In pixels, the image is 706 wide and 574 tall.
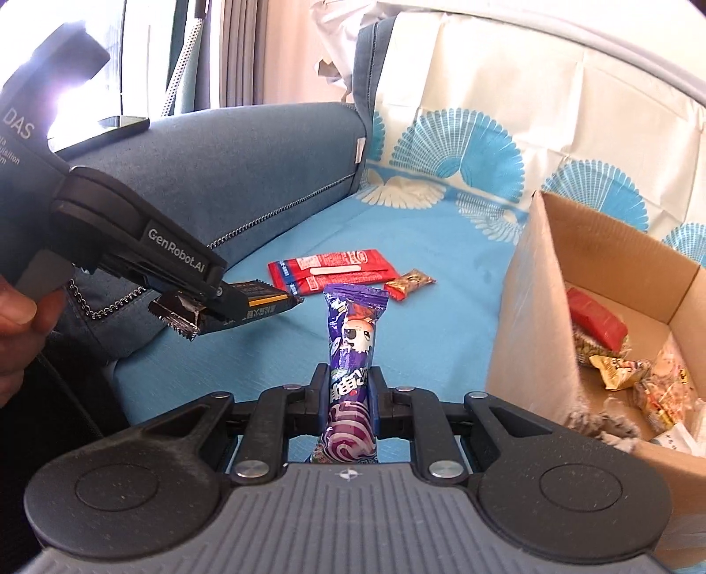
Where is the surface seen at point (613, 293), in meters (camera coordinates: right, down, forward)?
(0.352, -0.003, 0.335)

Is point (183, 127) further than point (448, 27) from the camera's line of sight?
No

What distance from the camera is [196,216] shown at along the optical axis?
0.301 metres

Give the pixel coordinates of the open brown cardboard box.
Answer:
[530, 318]

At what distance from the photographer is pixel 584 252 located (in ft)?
1.099

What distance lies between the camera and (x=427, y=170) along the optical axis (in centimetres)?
60.7

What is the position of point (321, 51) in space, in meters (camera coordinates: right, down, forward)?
(-0.082, -0.713, 0.768)

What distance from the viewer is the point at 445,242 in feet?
1.531

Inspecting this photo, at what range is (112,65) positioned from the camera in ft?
2.039

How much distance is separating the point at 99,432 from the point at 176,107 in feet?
2.667

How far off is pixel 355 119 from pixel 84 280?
1.824 feet

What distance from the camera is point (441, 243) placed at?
1.516 ft

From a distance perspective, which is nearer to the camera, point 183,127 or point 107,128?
point 107,128

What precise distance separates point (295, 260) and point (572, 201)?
339 millimetres

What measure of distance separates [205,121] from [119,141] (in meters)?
0.117

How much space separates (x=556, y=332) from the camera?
12.6 centimetres

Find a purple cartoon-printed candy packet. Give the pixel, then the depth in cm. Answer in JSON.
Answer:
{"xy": [353, 353], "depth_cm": 13.8}

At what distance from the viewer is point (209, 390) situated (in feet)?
0.741
